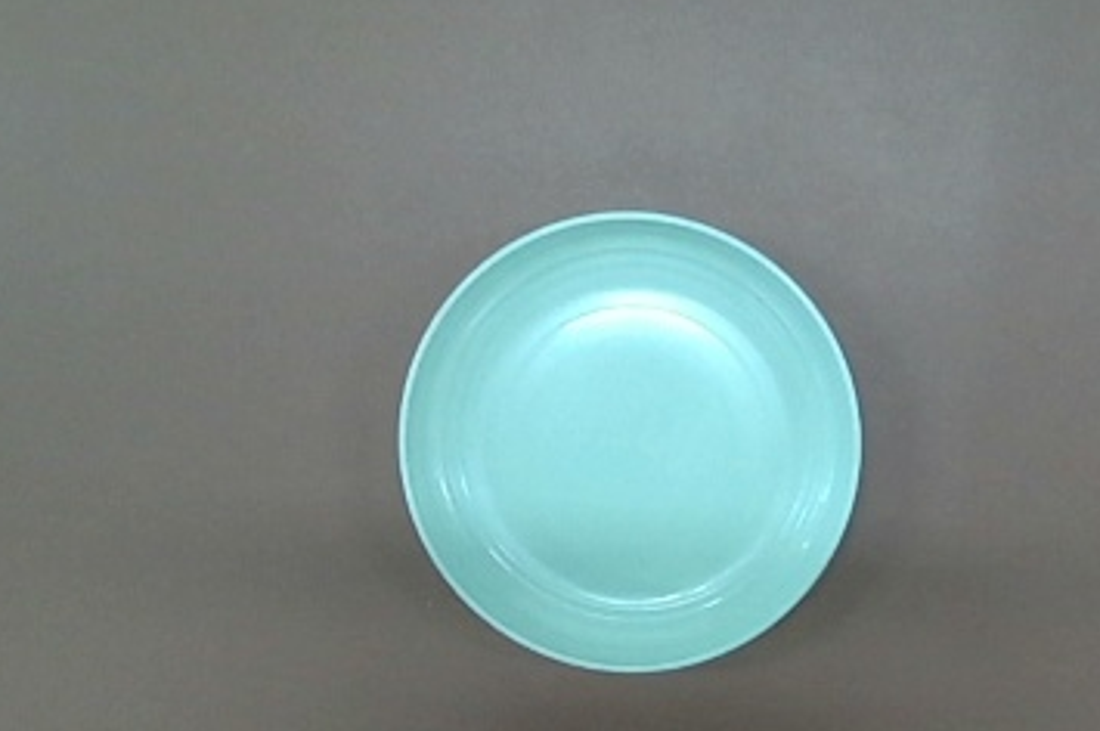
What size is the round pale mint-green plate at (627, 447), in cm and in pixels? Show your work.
Actual size ≈ 19.6 cm
Opposite edges: (401, 442), (859, 442)
Apparent size = 859 − 401 = 458 px
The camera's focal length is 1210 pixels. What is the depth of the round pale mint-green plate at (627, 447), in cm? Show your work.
Depth = focal length × actual size ÷ apparent size = 1210 × 19.6 ÷ 458 = 51.8 cm
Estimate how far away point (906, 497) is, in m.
0.541
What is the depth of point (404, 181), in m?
0.521
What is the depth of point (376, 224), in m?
0.524
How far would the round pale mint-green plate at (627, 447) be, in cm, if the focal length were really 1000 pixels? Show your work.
Depth = focal length × actual size ÷ apparent size = 1000 × 19.6 ÷ 458 = 42.8 cm
